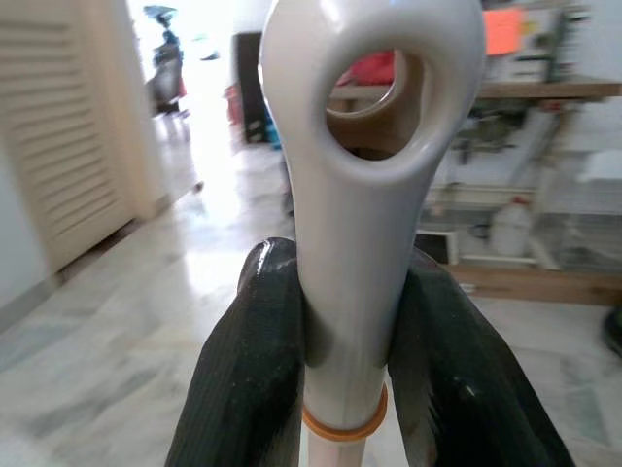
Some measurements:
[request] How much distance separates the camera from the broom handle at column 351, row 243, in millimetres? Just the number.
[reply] 63
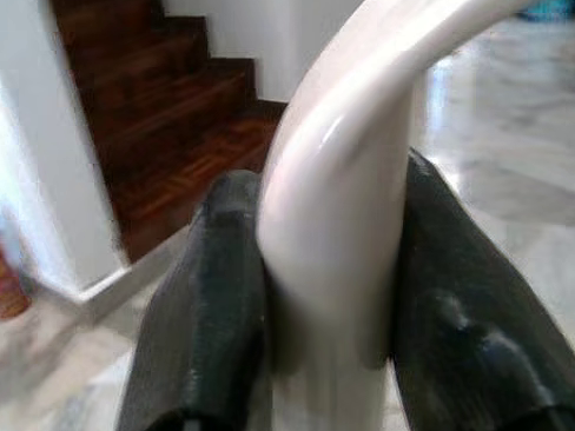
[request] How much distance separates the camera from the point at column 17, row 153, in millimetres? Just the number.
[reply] 925
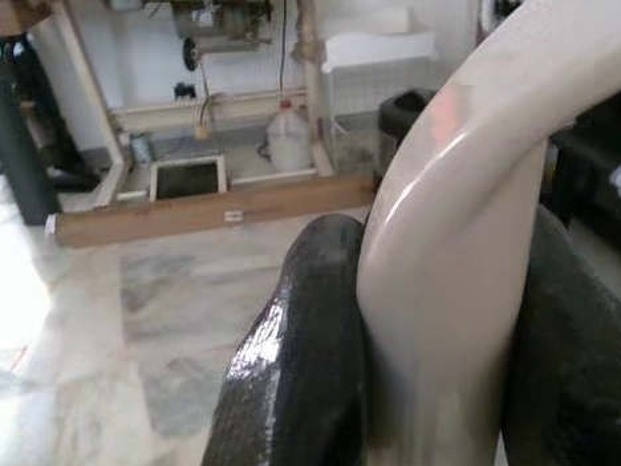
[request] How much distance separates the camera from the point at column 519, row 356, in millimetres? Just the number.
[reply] 64
